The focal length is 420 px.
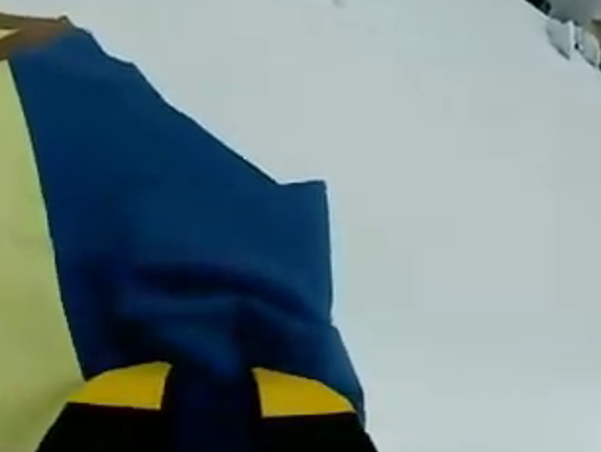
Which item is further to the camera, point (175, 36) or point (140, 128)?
point (175, 36)

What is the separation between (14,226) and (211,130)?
98 millimetres

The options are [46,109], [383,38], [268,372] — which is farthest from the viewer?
[383,38]

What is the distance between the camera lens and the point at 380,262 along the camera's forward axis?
17.8cm

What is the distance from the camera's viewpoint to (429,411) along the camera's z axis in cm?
14.8

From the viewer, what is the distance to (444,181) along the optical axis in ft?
0.746

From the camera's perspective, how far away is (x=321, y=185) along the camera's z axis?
185 millimetres

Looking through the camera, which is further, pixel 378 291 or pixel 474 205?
pixel 474 205

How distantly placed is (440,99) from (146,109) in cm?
21.1

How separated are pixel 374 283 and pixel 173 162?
0.095 m

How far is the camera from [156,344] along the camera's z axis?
0.369ft

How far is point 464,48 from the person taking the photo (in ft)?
1.208

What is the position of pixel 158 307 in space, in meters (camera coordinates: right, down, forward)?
(-0.042, 0.025, 0.119)

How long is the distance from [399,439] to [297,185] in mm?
112

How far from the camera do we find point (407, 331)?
165 millimetres

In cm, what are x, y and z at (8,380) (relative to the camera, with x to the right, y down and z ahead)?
(-8.3, 5.0, 9.5)

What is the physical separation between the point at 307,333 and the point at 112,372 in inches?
2.41

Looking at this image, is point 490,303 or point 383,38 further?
point 383,38

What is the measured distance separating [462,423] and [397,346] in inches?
1.83

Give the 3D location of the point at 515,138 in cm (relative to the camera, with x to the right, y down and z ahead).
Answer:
(17.7, -6.3, 29.9)

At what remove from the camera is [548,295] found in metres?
0.213

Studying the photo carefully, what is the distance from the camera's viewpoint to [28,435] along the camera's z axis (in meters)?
0.090

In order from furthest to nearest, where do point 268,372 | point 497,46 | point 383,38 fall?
point 497,46
point 383,38
point 268,372
